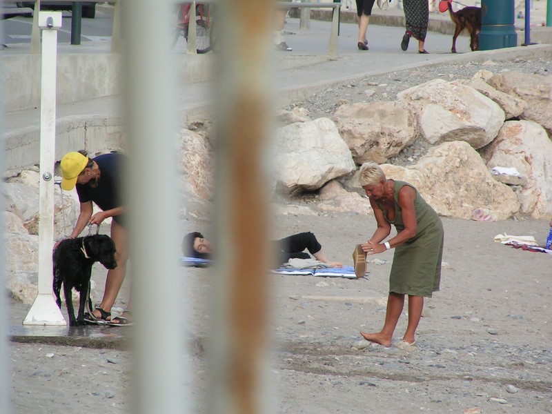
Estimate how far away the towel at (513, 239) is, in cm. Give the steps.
Endpoints: (493, 238), (535, 240)
Actual size ≈ 35.8 cm
Apparent size = √((535 - 493)² + (240 - 238)²) = 42 px
Focal length ≈ 6080 px
Depth = focal length × actual size / apparent size = 6080 × 35.8 / 42 = 5182.5 cm
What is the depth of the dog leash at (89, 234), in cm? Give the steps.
Endpoints: (95, 224), (85, 257)
Actual size ≈ 24.8 cm
Apparent size = √((95 - 85)² + (257 - 224)²) = 34 px
Depth = focal length × actual size / apparent size = 6080 × 24.8 / 34 = 4434.8 cm
